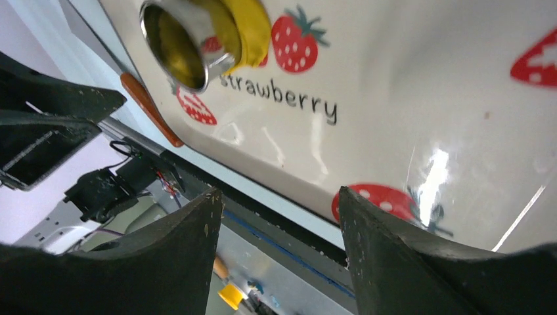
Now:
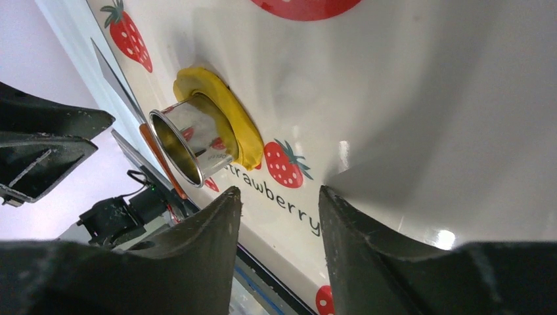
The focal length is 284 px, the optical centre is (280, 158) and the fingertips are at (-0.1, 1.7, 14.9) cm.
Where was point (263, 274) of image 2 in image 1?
[269, 215]
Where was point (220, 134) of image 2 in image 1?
[217, 31]
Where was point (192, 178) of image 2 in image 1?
[195, 83]
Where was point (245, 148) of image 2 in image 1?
[249, 39]
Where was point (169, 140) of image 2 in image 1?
[162, 41]
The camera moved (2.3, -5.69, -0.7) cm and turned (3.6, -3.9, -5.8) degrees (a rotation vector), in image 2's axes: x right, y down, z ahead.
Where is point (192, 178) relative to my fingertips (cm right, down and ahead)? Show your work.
In image 1: (195, 83)
Lens distortion: small
Corrected for the turn = (195, 83) rotated by (-3.6, 3.9, 5.8) degrees = (224, 96)
Disparity in y = 96 - 178 = -82 px
Pixels from centre = 96 - 158 = -62 px
Depth = (focal length * move down - pixels from centre * move ahead) / disparity = (284 * (-5.69) - (-62) * (-0.7)) / (-82) = (-1615.96 - 43.4) / (-82) = -1659.36 / (-82) = 20.2 cm
Right of the camera = (x - centre x) * depth / focal length = (192 - 280) * 20.2 / 284 = -6.3 cm
Down from the camera = (y - centre y) * depth / focal length = (178 - 158) * 20.2 / 284 = 1.4 cm
Offset = (right, down, depth) - fingertips = (-6.3, 1.4, 20.2) - (-0.1, 1.7, 14.9) = (-6.2, -0.3, 5.3) cm
Is that point where the fingertips would close? no
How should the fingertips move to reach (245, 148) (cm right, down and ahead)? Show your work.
In image 1: (249, 39)
Lens distortion: small
Corrected for the turn = (249, 39) rotated by (-3.6, 3.9, 5.8) degrees = (280, 58)
Disparity in y = 58 - 148 = -90 px
Pixels from centre = 58 - 158 = -100 px
Depth = (focal length * move down - pixels from centre * move ahead) / disparity = (284 * (-5.69) - (-100) * (-0.7)) / (-90) = (-1615.96 - 70) / (-90) = -1685.96 / (-90) = 18.7 cm
Right of the camera = (x - centre x) * depth / focal length = (245 - 280) * 18.7 / 284 = -2.3 cm
Down from the camera = (y - centre y) * depth / focal length = (148 - 158) * 18.7 / 284 = -0.7 cm
Offset = (right, down, depth) - fingertips = (-2.3, -0.7, 18.7) - (-0.1, 1.7, 14.9) = (-2.2, -2.4, 3.8) cm
Is that point where the fingertips would close? no
